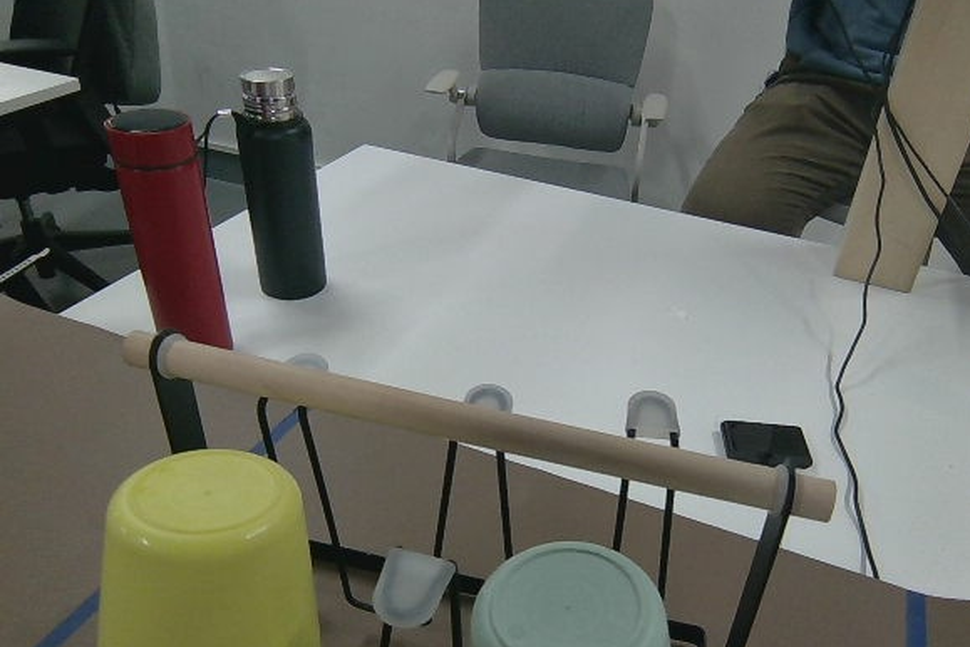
**Length of the dark bottle at (273, 129)? No need to be exact. Answer in a sentence.**
Based on the photo, the length of the dark bottle at (273, 129) is estimated at 230 millimetres.

**Looking at the dark bottle at (273, 129), how wide is it? No need to be exact. Answer in a sentence.**
The physical width of the dark bottle at (273, 129) comes out to 68 millimetres.

**Could you figure out which of the dark bottle at (273, 129) and the wooden rod at (746, 483) is farther away? Answer in a sentence.**
As for the dark bottle at (273, 129) and the wooden rod at (746, 483), the farther away is the dark bottle.

**Guess how far the red bottle at (154, 151) is from the lens. No need to be exact. Answer in a sentence.**
From the viewpoint of this photo, the red bottle at (154, 151) is 601 millimetres away.

